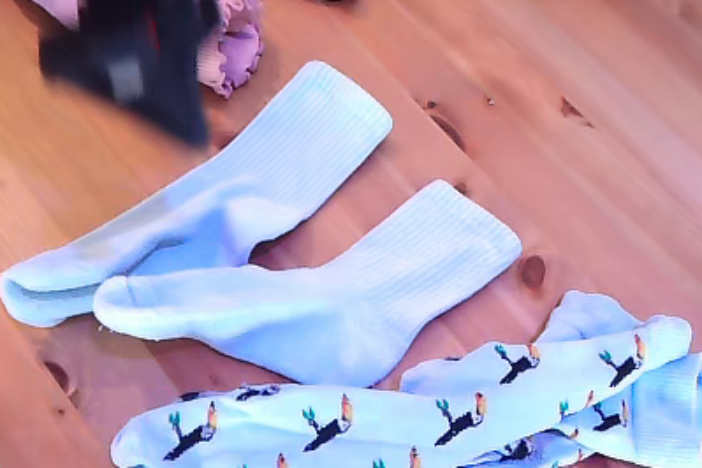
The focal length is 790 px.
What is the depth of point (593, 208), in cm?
49.5
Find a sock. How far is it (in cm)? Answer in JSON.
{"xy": [270, 180], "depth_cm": 45.9}
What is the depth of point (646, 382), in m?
0.418
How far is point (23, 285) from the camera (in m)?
0.364
